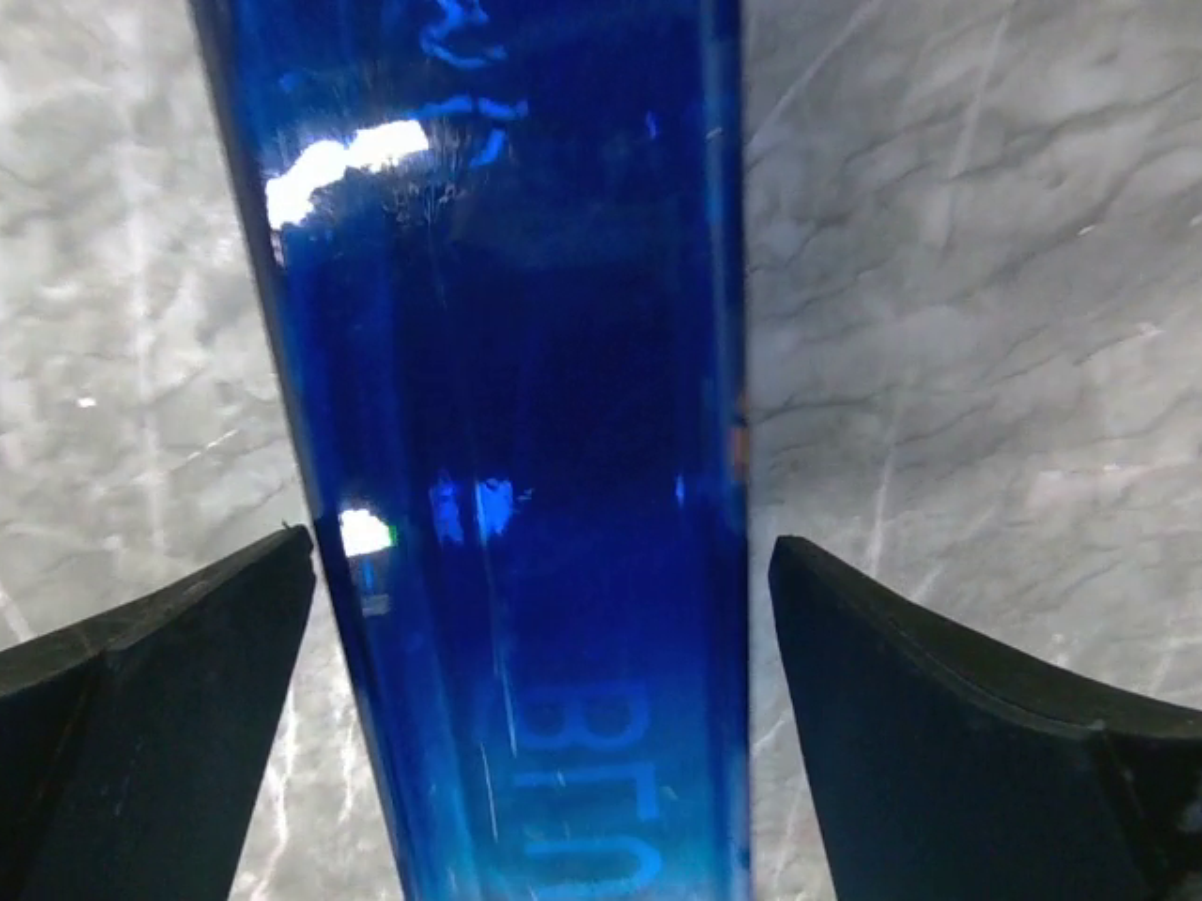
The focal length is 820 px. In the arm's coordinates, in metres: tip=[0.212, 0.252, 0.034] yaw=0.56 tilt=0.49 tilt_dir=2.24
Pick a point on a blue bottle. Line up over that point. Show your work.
Blue bottle: pixel (485, 160)
Spot straight below the gripper: (549, 492)
Gap right in the image ~ -0.006 m
Gap up in the image ~ 0.068 m
Image right, in the arm's axes = (cos(yaw), sin(yaw)) = (cos(0.56), sin(0.56)) = (0.847, 0.531)
Image up, in the arm's axes = (-sin(yaw), cos(yaw)) = (-0.531, 0.847)
Move = gap right * image right + gap up * image up = -0.006 * (0.847, 0.531) + 0.068 * (-0.531, 0.847) = (-0.041, 0.054) m
New position = tip + move = (0.212, 0.252) + (-0.041, 0.054) = (0.171, 0.306) m
Distance to move = sqrt((-0.041)**2 + 0.054**2) = 0.068 m
Lined up to begin with (within 0.02 m)? 0.068 >= 0.02, so no
